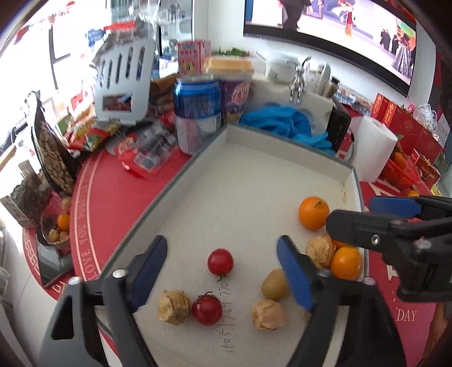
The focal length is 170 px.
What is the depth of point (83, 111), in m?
0.321
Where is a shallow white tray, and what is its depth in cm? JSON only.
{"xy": [254, 175], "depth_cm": 22.2}
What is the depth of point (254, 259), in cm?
15.0
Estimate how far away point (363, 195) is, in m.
0.211
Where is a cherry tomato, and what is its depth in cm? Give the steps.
Pixel: (220, 262)
Edges: (209, 254), (231, 271)
Size in the image = √((231 − 209)² + (271 − 254)²) = 28 px
Real size ≈ 2.2 cm
Depth = focal length × real size / size in the image = 170 × 2.2 / 28 = 13.4 cm
